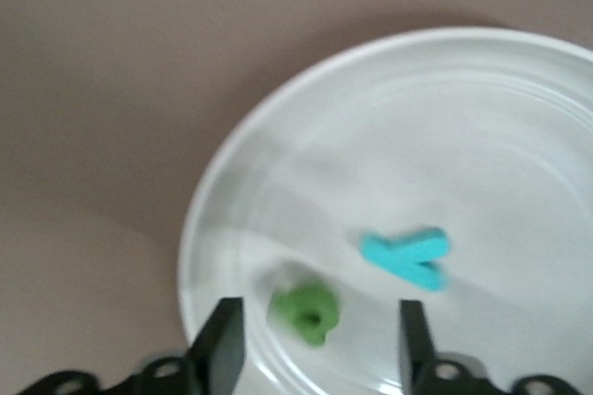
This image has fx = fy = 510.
With columns numbered from the left edge, is the column shift that would bring the round cream-beige plate @ (x=564, y=153) to the centre negative or positive?
Answer:
Negative
With sorted(objs, key=lambda o: -o.x), would the round cream-beige plate @ (x=564, y=153) appear after or before a detection at the image's centre column?
Answer:
Before
